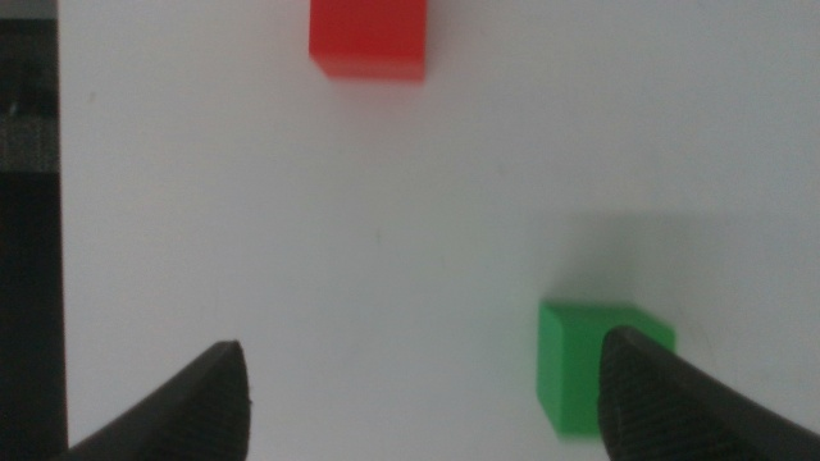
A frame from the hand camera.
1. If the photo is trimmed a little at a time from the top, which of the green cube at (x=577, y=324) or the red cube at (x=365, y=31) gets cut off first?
The red cube.
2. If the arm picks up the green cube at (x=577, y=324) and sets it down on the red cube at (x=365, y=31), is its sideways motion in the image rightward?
No.
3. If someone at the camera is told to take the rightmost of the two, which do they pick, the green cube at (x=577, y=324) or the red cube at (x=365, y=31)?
The green cube.
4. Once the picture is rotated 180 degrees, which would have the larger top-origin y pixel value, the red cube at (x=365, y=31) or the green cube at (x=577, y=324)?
The red cube.
